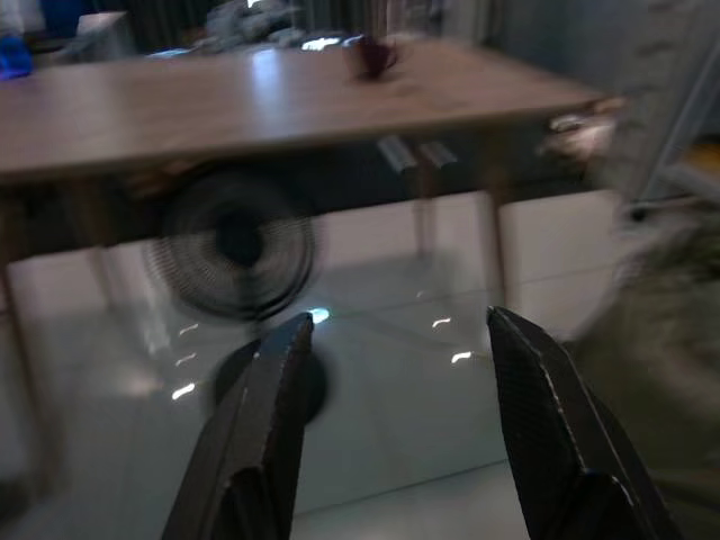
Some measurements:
How far from the spot at (27, 402) is the spot at (249, 459)? Measure in cm. A rough figure will do. Format: JSON

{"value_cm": 108}

The spot at (27, 402) — depth? Measure in cm. A rough figure will do. Format: JSON

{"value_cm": 90}

What's the length of the vector from the spot at (576, 419) to the spot at (668, 270)? Measure in cm. A rough figure will do. Format: JSON

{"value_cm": 98}

